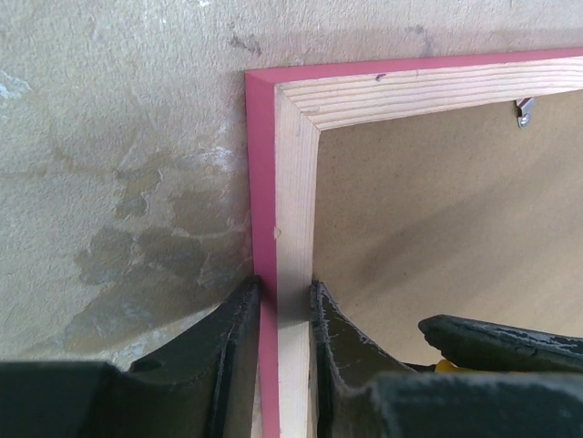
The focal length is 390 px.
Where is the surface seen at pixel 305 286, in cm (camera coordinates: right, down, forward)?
(0.5, 2.4, 14.0)

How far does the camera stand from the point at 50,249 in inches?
4.29

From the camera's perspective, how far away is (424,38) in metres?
0.138

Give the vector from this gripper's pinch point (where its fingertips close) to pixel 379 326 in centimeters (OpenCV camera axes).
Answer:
(4.5, 2.7, 4.2)

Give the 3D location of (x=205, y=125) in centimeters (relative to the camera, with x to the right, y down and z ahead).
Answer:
(-2.5, -2.7, 11.4)

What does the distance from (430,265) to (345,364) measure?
129mm

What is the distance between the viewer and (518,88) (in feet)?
0.481

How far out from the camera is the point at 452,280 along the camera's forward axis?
0.206 m

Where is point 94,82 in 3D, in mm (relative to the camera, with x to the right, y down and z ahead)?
(-48, -33, 96)

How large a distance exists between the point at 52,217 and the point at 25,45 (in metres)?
0.042

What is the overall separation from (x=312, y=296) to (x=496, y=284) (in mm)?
159

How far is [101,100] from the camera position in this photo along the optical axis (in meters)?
0.099

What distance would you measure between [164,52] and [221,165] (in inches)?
1.40

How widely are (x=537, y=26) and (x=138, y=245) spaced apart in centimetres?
18.4

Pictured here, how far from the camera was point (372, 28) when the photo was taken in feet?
0.414

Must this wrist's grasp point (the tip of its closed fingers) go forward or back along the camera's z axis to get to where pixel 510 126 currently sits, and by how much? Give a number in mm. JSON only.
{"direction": "forward", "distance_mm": 20}

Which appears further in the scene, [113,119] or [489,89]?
[489,89]

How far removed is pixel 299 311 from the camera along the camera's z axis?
144 millimetres

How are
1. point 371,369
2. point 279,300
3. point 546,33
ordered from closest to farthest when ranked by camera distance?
1. point 371,369
2. point 279,300
3. point 546,33

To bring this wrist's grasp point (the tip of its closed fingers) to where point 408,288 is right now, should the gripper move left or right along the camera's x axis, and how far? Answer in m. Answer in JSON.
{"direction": "right", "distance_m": 0.059}

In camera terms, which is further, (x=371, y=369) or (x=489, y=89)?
(x=489, y=89)

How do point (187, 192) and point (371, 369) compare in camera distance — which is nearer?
point (371, 369)

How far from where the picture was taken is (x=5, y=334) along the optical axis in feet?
0.371

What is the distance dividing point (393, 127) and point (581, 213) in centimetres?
20.1

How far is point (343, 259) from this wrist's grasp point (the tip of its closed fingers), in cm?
2.5

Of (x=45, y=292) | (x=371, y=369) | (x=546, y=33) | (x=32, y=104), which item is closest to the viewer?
(x=371, y=369)

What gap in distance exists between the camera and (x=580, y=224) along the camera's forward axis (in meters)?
0.260
